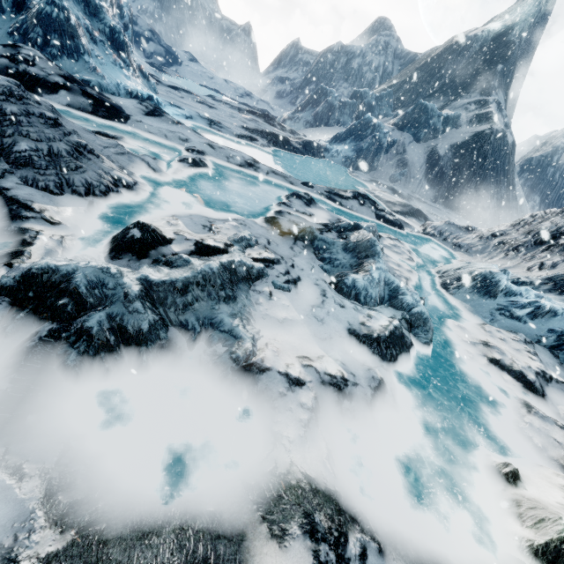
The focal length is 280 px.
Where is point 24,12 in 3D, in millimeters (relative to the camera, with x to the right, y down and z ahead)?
(-12561, -13119, 13742)

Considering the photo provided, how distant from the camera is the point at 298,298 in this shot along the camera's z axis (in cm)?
636

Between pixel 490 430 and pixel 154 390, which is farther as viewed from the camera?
pixel 490 430

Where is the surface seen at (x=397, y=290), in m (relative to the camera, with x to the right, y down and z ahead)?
(3.09, 0.22, 7.52)

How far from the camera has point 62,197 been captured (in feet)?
19.6

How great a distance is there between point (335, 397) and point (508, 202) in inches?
1742

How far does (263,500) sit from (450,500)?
9.81 ft

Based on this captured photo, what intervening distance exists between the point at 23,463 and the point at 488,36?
7183 cm

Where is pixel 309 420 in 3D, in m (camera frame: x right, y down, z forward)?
(0.39, 1.96, 3.99)

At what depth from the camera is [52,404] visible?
3.08 metres

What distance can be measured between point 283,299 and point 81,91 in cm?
1325

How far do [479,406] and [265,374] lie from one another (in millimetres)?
5024

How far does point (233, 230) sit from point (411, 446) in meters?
6.11

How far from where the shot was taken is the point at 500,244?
17.0m

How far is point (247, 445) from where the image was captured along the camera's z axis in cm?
358

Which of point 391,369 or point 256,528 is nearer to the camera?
point 256,528

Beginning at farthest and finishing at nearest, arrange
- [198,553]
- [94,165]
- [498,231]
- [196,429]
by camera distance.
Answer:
[498,231] > [94,165] > [196,429] > [198,553]

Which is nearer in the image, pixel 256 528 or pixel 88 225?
pixel 256 528

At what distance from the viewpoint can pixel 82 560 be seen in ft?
6.80

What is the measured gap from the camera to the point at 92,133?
31.3 ft

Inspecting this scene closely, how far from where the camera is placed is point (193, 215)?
7.62 metres

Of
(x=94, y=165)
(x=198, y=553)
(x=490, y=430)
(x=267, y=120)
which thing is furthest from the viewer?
(x=267, y=120)

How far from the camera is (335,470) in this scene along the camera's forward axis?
3.65m
